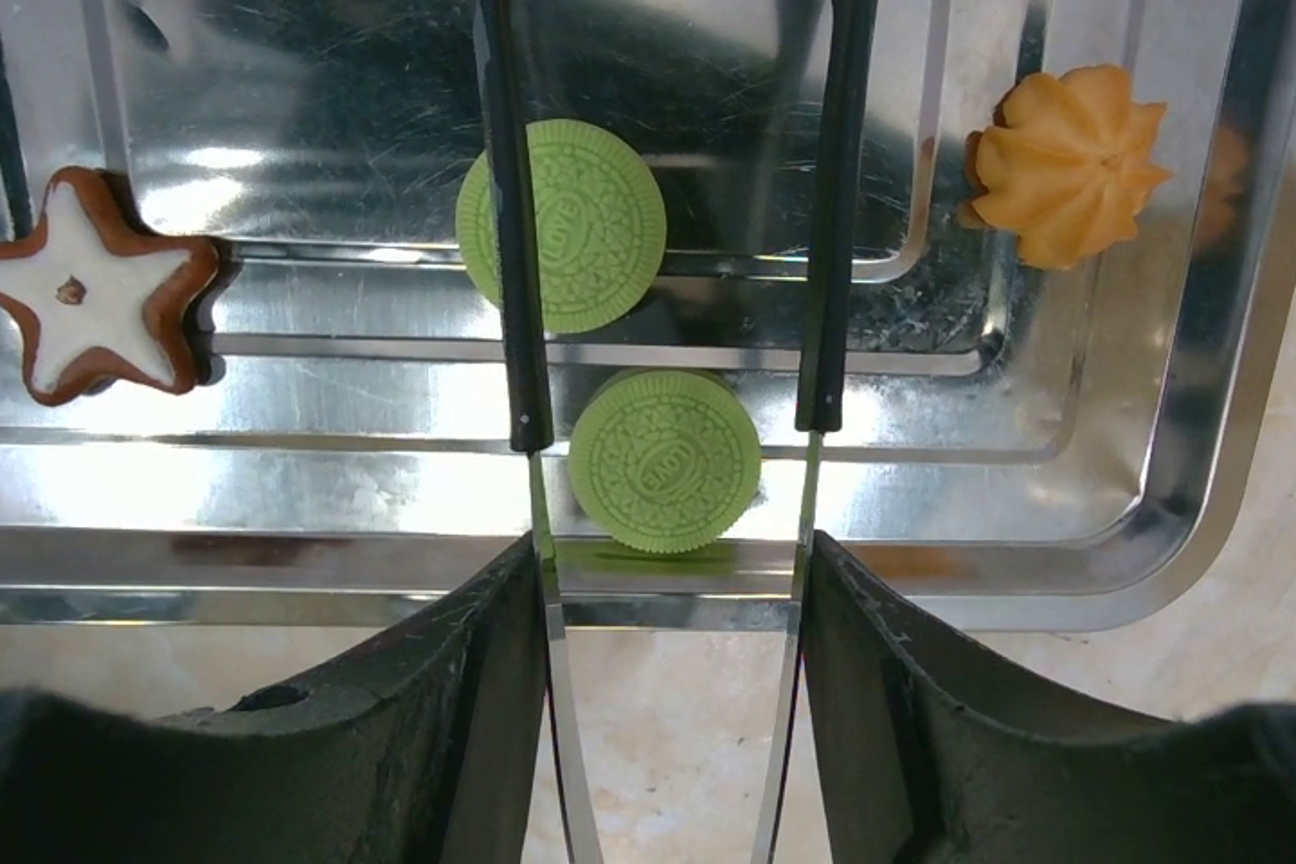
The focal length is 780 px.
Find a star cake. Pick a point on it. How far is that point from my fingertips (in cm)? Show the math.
Where the fingertips would meet: pixel (678, 544), depth ≈ 14.9 cm
Star cake: pixel (89, 306), depth ≈ 16.2 cm
Forward = object depth − fingertip depth = 16.2 − 14.9 = 1.3 cm
Right of the fingertips ≈ -12.5 cm
Down from the fingertips ≈ -4.8 cm
Straight-line distance = √(forward² + right² + down²) = √(1.3² + (-12.5)² + (-4.8)²) = 13.5 cm
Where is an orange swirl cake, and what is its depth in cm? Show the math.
Location: (1066, 164)
Edge pixels: (998, 114), (1140, 212)
Span in the image = √((1140 − 998)² + (212 − 114)²) = 173 px
Physical span ≈ 3.8 cm
Depth = focal length × physical span ÷ span in the image = 780 × 3.8 ÷ 173 = 17.1 cm
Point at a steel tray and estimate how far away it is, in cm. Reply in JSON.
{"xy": [1194, 504], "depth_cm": 19.2}
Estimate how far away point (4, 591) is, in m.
0.180
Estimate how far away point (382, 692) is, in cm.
7.5
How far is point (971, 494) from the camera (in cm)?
19.7
